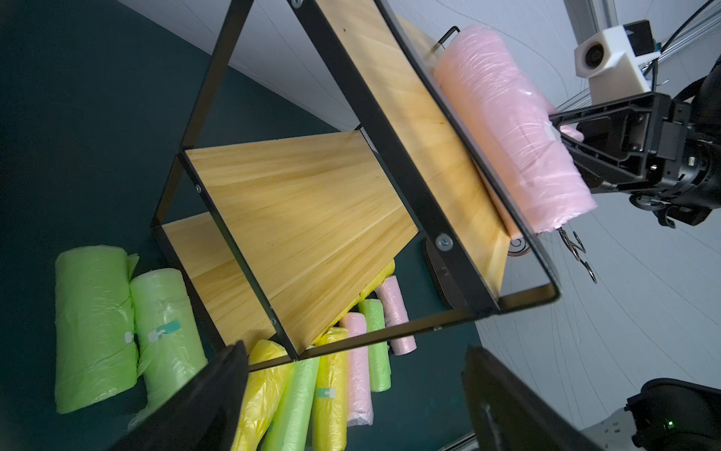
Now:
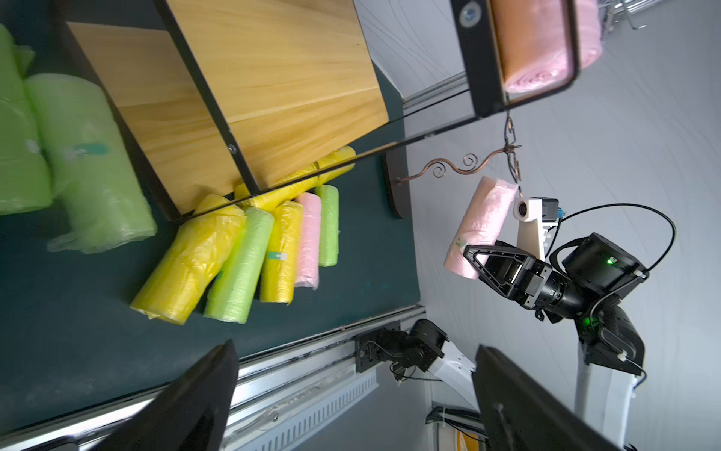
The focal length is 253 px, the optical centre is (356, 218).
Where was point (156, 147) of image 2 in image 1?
[217, 305]
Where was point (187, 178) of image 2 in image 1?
[242, 326]
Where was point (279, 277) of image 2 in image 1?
[330, 419]
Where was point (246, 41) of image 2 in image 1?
[282, 222]
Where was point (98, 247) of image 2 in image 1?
hidden
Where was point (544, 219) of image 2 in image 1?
moved
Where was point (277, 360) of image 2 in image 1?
out of view
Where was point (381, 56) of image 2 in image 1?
hidden
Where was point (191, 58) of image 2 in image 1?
[240, 255]
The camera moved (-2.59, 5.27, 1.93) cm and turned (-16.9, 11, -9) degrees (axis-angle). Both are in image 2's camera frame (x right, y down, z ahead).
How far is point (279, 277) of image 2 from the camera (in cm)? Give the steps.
Same point in image 1: (330, 419)
Lens distortion: small, but non-square pixels can throw off triangulation
Estimated depth ≈ 35.8 cm
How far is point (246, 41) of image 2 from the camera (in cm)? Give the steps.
Same point in image 1: (282, 222)
Lens distortion: small, but non-square pixels can throw off triangulation
Estimated depth ≈ 20.8 cm
